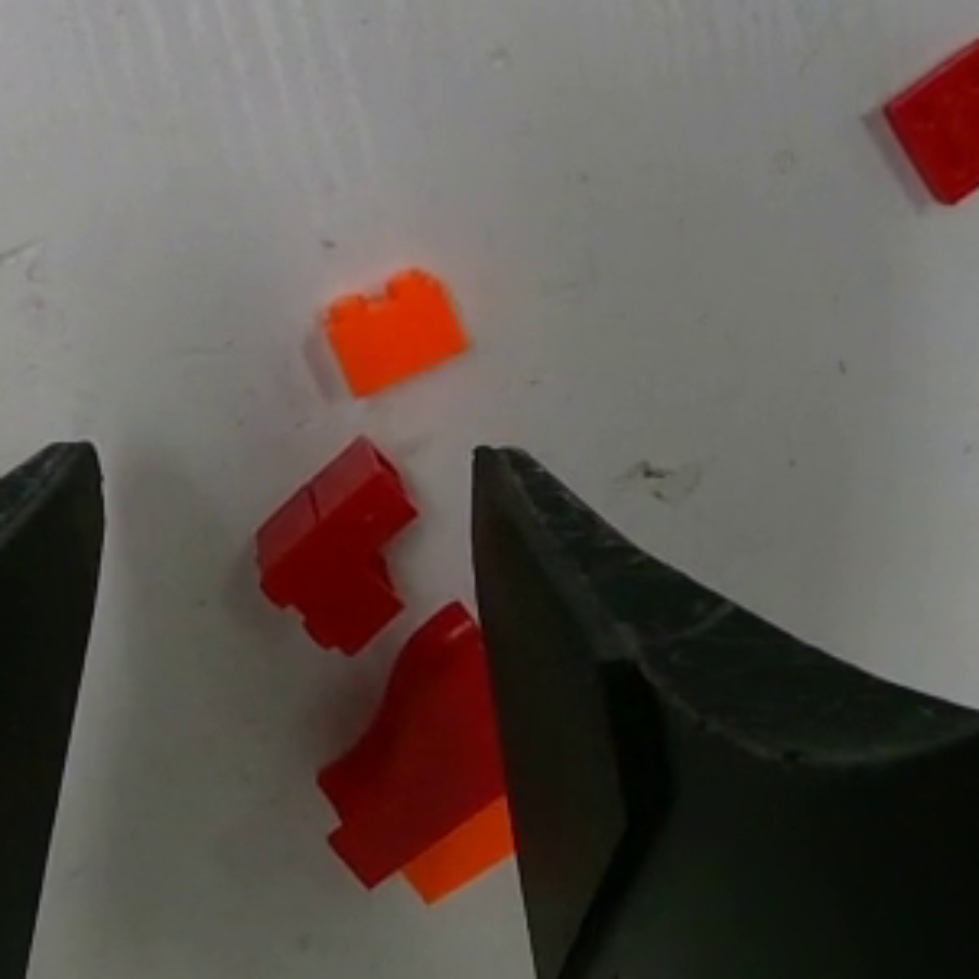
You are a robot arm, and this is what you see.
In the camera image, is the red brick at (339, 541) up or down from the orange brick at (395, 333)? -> Down.
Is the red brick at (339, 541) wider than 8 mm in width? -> Yes.
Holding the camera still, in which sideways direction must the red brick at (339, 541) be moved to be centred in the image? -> Right.
